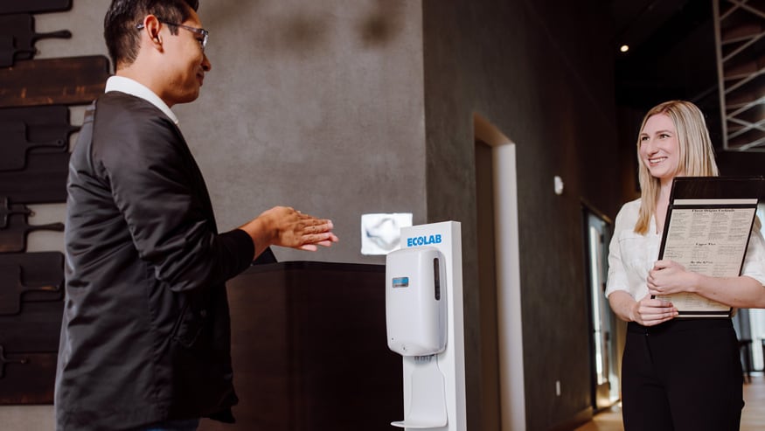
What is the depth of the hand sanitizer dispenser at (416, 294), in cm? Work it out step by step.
Edge pixels: (416, 246), (416, 357)
Physical span ≈ 34.2 cm
Span in the image = 357 - 246 = 111 px
Focal length ≈ 750 px
Depth = focal length · physical span / span in the image = 750 · 34.2 / 111 = 231.1 cm
